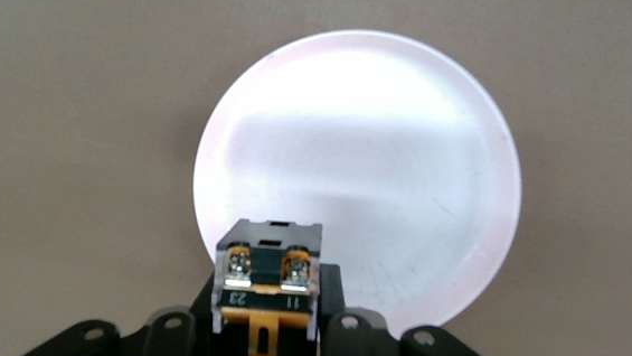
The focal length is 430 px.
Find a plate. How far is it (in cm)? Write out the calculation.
Pixel: (357, 132)
Edge pixels: (216, 107), (514, 233)
Span in the image = sqrt((514 - 216)**2 + (233 - 107)**2) = 324 px
True span ~ 18.1 cm
Depth = focal length * true span / span in the image = 430 * 18.1 / 324 = 24.0 cm
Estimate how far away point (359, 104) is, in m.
0.252
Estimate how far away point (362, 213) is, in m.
0.260
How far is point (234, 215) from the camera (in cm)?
26.5
